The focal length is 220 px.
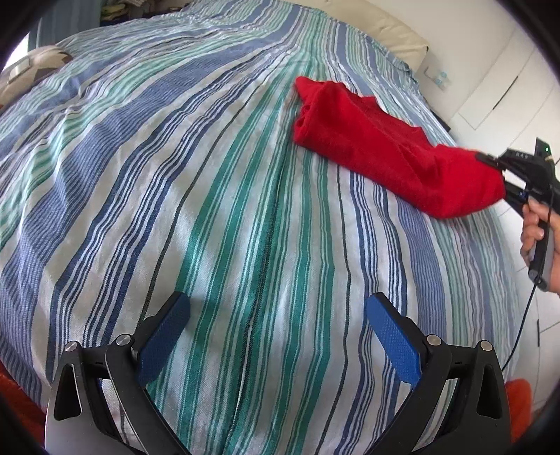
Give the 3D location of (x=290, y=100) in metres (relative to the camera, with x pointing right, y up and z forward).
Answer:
(0.018, 0.168, 0.242)

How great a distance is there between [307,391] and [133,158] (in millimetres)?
190

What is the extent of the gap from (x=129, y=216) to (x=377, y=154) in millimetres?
244

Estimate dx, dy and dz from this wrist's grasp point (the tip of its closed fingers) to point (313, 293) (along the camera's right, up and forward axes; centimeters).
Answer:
(2.3, -0.4, -0.6)

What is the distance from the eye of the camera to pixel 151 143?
0.136 m

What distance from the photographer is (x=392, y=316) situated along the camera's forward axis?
0.257 ft

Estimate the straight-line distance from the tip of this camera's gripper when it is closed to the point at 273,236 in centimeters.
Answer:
3.1

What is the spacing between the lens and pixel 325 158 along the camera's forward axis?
20.3cm

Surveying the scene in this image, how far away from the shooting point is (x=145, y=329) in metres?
0.067

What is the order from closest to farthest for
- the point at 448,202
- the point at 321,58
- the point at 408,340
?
the point at 408,340 < the point at 448,202 < the point at 321,58

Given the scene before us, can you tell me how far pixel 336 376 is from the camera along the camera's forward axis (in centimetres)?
10.1

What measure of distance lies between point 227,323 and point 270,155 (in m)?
0.131

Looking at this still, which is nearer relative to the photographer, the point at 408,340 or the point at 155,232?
the point at 408,340

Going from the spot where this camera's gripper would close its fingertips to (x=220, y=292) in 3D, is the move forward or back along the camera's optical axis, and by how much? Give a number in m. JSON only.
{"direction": "back", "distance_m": 0.023}

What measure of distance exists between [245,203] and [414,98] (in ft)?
4.114

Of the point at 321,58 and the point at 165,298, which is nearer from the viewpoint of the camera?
the point at 165,298

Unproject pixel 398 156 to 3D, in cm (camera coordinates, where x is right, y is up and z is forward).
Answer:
(14.5, 8.7, 21.4)

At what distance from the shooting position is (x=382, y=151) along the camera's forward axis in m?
0.217

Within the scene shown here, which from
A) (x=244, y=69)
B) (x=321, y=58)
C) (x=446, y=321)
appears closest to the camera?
(x=446, y=321)

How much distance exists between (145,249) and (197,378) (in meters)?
0.074

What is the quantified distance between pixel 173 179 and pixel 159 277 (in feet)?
0.216

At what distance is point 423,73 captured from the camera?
107.0 centimetres

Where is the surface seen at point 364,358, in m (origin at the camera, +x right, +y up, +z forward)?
(0.056, -0.082, 0.112)

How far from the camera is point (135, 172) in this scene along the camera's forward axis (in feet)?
0.397

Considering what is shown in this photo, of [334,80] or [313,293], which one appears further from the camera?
[334,80]

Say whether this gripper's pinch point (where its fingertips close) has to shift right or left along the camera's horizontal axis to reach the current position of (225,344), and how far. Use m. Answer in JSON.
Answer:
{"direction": "left", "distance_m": 0.025}

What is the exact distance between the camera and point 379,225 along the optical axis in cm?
17.7
